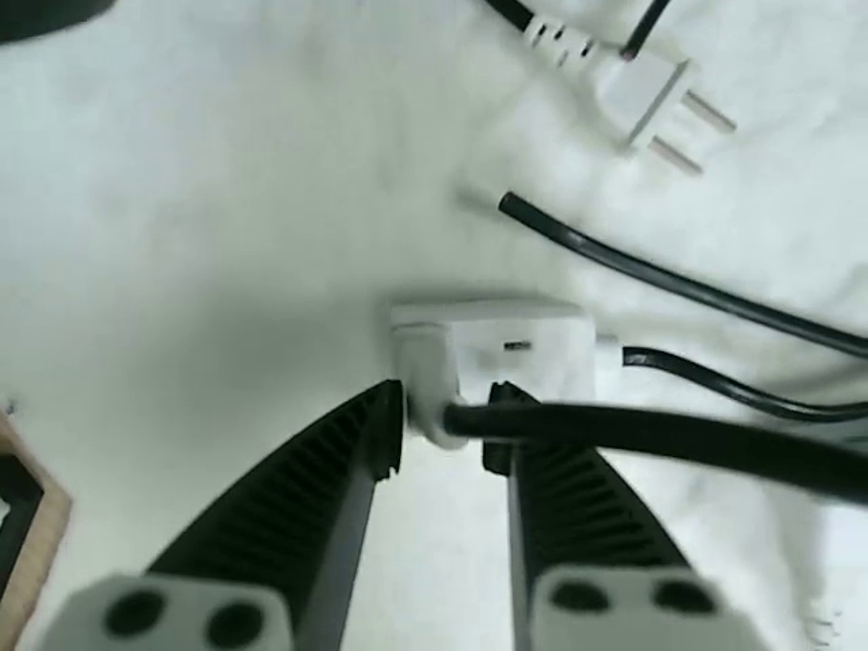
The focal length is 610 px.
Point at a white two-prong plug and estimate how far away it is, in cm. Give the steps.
Location: (638, 91)
Opposite edges: (610, 132), (640, 52)
Size in the image = sqrt((640 - 610)^2 + (132 - 52)^2) = 85 px
True size ≈ 2.0 cm
Distance = focal length * true size / size in the image = 610 * 2.0 / 85 = 14.4 cm
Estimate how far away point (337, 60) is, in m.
0.144
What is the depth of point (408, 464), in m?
0.156
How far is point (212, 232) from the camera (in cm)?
14.7
